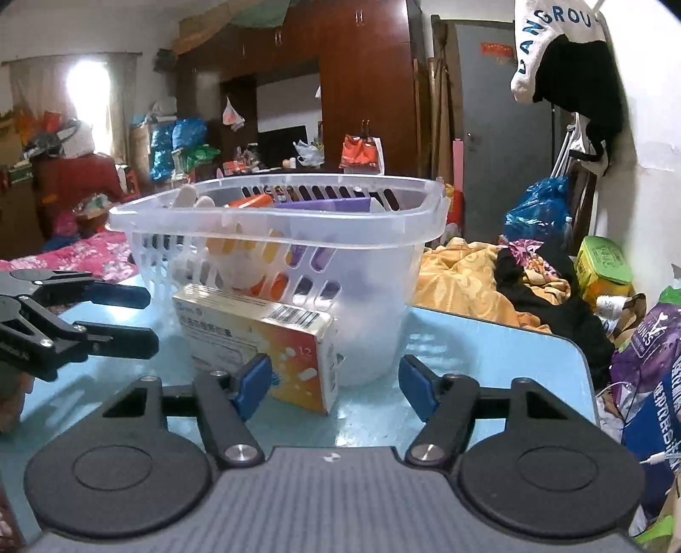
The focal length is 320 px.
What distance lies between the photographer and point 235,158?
2.925 m

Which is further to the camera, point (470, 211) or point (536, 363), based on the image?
point (470, 211)

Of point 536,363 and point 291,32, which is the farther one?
point 291,32

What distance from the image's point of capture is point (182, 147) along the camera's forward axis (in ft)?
8.567

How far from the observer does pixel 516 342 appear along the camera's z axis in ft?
0.807

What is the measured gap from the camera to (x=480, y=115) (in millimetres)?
2020

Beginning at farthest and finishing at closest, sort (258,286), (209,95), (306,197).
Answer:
(209,95), (306,197), (258,286)

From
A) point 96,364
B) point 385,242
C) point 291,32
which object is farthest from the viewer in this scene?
point 291,32

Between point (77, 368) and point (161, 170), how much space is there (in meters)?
3.212

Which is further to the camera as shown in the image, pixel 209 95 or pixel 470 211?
pixel 209 95

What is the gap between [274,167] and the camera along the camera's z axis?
280.1cm

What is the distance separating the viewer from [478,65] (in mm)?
1828

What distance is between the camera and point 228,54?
235.7 centimetres

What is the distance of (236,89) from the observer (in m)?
2.688

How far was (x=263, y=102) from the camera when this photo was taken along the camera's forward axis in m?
2.898

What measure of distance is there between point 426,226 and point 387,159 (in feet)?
7.523

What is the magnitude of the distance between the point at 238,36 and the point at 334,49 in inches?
43.20

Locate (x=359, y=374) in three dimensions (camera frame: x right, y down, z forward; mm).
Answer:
(17, 63, 222)

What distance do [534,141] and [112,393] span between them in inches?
107.13

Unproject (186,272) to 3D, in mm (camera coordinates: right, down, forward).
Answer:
(-115, -11, 224)

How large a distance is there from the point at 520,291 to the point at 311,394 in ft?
2.773

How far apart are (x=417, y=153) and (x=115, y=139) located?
3.188 m

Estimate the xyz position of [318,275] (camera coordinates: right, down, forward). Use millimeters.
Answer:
(-10, -6, 182)
